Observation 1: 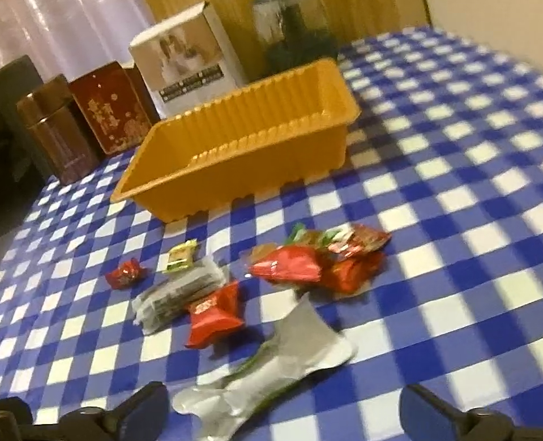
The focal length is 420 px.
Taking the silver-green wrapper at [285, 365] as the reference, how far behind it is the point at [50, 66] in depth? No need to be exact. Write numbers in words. One hundred twenty-five centimetres
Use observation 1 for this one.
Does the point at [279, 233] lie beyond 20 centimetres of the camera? Yes
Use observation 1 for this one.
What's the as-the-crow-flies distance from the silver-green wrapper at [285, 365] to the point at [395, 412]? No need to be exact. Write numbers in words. Seven centimetres
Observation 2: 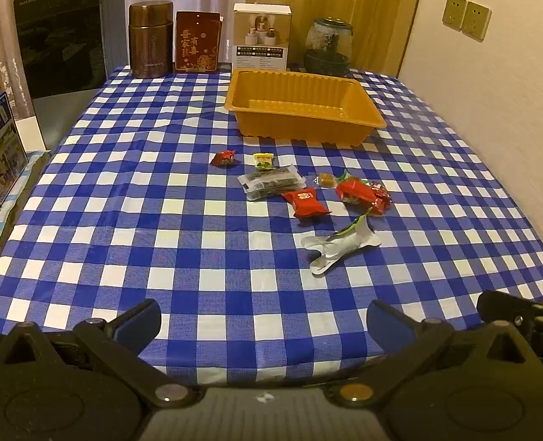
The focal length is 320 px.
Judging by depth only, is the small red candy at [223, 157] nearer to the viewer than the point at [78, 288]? No
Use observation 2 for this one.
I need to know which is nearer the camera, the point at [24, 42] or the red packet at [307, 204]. The red packet at [307, 204]
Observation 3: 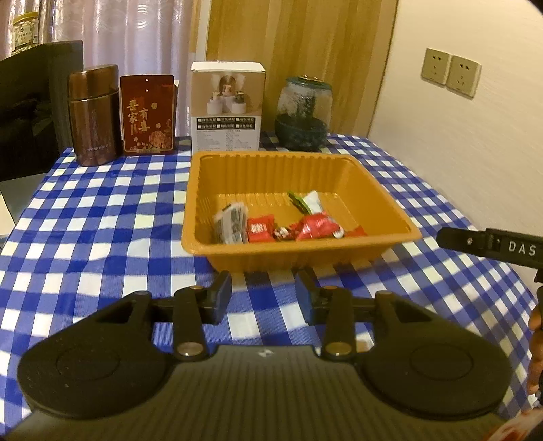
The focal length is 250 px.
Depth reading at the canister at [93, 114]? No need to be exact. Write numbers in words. Thirty-seven centimetres
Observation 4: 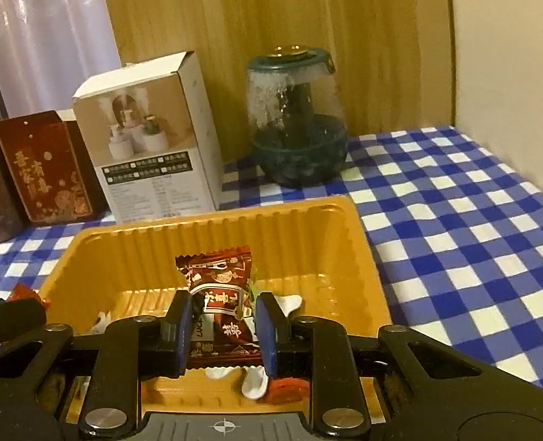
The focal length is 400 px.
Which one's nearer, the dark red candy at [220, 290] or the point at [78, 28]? The dark red candy at [220, 290]
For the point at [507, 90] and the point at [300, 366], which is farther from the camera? The point at [507, 90]
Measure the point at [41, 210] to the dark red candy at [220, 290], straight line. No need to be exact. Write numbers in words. Forty-eight centimetres
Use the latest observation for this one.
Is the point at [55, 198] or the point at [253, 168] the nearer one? The point at [55, 198]
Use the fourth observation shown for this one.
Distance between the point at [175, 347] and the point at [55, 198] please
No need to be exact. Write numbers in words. Forty-nine centimetres
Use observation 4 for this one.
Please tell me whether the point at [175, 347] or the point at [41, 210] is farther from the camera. The point at [41, 210]
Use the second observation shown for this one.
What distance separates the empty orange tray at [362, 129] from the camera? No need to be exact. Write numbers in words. Fifty-one centimetres
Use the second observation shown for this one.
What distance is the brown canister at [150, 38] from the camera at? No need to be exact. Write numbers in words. Sixty-three centimetres
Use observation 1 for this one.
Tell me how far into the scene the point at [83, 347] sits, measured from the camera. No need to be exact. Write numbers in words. Thirty-six centimetres
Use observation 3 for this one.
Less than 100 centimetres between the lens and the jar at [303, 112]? Yes
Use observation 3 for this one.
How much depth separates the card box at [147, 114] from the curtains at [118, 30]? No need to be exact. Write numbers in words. Forty-eight centimetres
